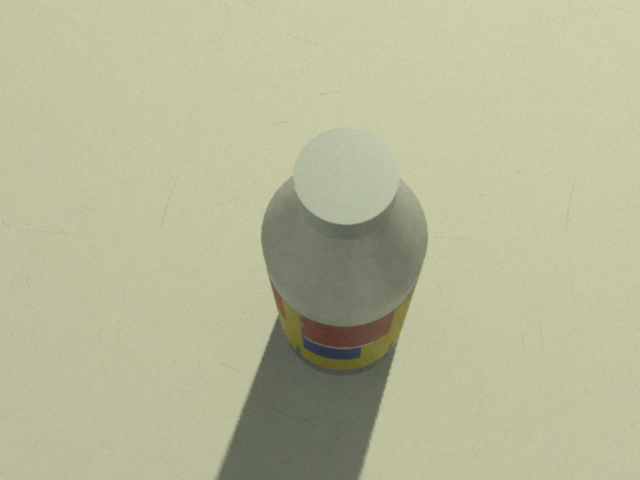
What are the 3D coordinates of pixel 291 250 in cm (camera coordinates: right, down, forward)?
(-0.9, 0.3, 25.8)

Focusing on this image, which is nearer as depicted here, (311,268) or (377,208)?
(377,208)

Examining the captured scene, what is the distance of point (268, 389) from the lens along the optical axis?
37.2 cm

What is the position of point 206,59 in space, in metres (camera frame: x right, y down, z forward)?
(-0.060, -0.095, 0.430)

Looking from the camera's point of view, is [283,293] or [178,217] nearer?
[283,293]

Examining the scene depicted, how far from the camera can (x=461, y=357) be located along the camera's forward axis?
0.375 meters

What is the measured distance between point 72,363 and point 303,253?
173 mm

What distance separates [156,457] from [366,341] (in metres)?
0.119

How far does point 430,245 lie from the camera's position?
1.291ft

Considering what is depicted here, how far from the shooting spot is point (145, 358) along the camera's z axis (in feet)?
1.239

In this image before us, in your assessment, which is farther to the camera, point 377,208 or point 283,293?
point 283,293

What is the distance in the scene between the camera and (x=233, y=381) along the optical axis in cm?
37.3

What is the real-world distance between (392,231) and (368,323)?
1.79 inches

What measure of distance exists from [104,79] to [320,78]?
113mm

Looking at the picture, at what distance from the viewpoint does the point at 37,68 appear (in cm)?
43.0

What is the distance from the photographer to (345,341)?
0.305m

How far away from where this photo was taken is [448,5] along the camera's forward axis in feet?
1.439

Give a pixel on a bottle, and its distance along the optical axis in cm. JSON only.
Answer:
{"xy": [344, 251], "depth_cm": 24.7}
